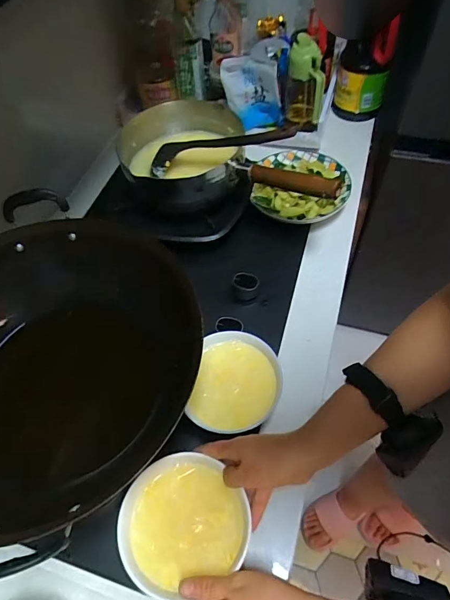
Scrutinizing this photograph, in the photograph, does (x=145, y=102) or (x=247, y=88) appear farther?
(x=145, y=102)

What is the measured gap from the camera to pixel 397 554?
1.09m

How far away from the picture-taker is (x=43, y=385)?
1.668 ft

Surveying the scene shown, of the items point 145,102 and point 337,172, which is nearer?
point 337,172

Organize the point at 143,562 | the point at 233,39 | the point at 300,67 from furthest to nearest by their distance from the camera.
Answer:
the point at 233,39 → the point at 300,67 → the point at 143,562

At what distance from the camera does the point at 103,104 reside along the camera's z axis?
0.94 m

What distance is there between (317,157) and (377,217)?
247mm

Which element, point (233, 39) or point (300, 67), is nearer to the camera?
point (300, 67)

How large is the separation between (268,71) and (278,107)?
0.10 m

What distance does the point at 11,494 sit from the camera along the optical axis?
1.287 ft

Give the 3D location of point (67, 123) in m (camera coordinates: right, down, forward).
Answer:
(-0.404, -0.452, 1.004)

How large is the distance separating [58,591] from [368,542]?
945 mm

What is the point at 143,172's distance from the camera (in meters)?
0.75

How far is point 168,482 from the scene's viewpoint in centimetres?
45.9

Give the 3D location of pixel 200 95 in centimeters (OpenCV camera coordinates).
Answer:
(-5.7, -47.5, 90.9)

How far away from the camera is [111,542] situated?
47.5 cm

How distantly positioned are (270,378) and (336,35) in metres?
0.83

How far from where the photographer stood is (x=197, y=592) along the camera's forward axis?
1.209 ft

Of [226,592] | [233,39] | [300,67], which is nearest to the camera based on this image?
[226,592]

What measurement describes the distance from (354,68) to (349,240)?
0.43 m

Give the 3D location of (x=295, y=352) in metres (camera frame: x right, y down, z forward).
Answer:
(0.109, 0.081, 0.606)

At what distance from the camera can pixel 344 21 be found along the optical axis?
2.918 feet

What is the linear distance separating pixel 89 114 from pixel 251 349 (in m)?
0.78
